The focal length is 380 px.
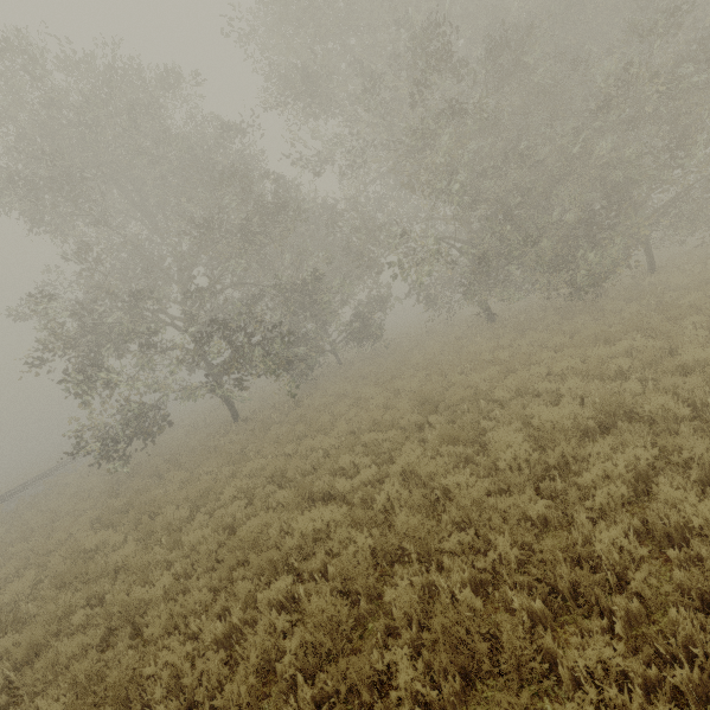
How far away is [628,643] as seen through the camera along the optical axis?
132 inches

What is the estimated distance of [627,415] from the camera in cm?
709

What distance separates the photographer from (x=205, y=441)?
17359mm

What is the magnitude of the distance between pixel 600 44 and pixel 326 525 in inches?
741

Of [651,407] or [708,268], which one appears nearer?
[651,407]

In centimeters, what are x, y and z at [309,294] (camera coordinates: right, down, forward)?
(-221, -298, 1871)

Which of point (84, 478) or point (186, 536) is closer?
point (186, 536)

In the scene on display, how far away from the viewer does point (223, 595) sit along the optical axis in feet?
19.5

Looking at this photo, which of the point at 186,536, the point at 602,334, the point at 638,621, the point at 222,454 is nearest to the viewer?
the point at 638,621

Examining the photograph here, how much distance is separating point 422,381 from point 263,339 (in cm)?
619

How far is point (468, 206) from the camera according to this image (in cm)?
1430

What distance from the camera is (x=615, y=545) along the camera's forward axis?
4050 mm

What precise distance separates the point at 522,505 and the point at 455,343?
12361 mm

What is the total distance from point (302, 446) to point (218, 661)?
7.15m

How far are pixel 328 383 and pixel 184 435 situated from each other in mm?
9560

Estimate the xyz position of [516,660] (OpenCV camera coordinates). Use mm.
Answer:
(1466, 2777, 3461)

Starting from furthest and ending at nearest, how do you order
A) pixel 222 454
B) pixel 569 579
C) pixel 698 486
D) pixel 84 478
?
pixel 84 478
pixel 222 454
pixel 698 486
pixel 569 579

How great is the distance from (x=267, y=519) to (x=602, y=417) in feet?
21.5

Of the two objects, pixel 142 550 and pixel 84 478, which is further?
pixel 84 478

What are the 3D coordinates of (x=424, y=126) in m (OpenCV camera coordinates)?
(2.29, -7.45, 12.23)

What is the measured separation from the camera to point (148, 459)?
760 inches

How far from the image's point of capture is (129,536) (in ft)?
31.9

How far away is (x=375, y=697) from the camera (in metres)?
3.59
